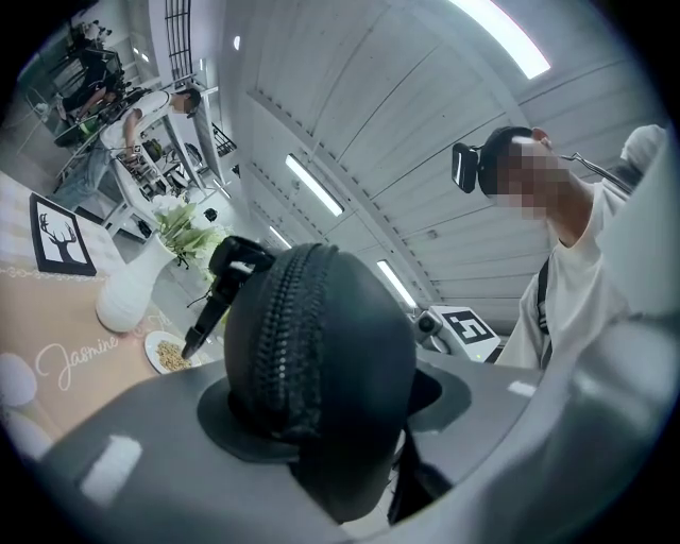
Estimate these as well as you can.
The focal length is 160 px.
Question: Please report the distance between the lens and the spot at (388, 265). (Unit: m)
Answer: Around 2.533 meters.

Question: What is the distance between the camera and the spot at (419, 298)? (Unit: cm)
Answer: Around 308.4 centimeters.

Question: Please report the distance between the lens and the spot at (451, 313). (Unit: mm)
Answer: Around 172 millimeters.

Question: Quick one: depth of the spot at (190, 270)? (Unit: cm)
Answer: Around 301.7 centimeters.

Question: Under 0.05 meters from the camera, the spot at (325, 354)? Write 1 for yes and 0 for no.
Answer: 0

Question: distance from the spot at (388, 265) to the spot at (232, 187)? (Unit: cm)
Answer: Around 471.2 centimeters.

